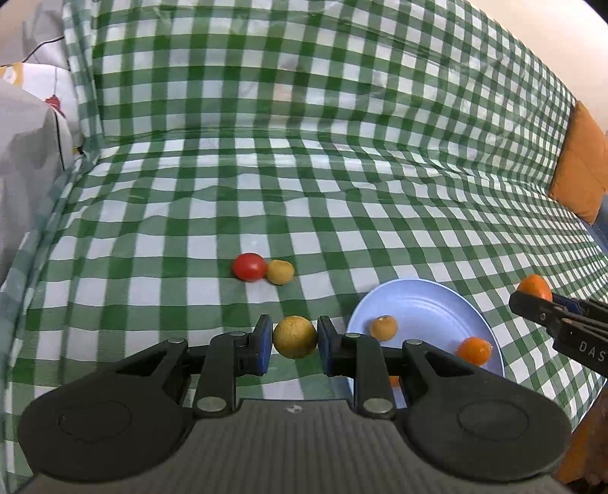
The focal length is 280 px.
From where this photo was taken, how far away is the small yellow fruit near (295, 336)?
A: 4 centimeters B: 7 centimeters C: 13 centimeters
C
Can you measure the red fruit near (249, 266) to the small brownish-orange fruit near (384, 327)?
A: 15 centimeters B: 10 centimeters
A
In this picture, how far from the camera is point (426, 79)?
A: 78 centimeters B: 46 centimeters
B
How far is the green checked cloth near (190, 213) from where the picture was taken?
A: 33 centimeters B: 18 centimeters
A
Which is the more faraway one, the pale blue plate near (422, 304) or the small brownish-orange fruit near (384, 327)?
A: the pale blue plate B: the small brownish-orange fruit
A
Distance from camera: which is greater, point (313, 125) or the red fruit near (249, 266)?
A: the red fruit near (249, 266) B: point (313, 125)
B
